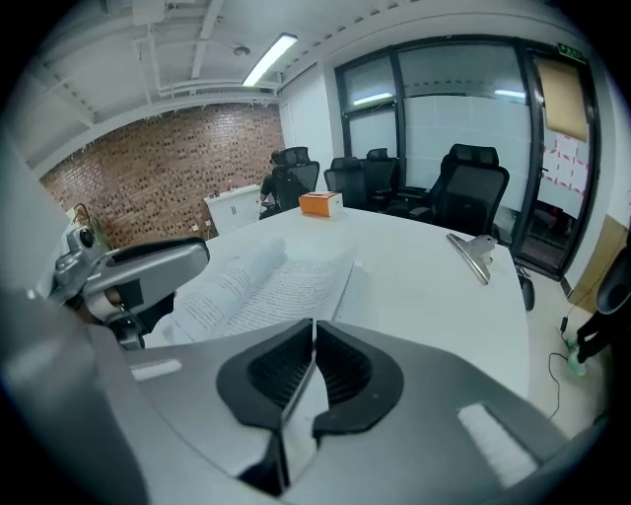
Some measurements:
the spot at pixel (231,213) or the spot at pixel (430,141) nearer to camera Going with the spot at pixel (430,141).
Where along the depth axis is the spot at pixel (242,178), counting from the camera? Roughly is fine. Somewhere near 242 cm.
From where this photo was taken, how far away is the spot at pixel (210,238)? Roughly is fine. The spot at pixel (210,238) sits about 236 cm away.
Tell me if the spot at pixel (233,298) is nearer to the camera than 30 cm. Yes
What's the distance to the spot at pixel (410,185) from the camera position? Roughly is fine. Roughly 174 cm from the viewpoint.
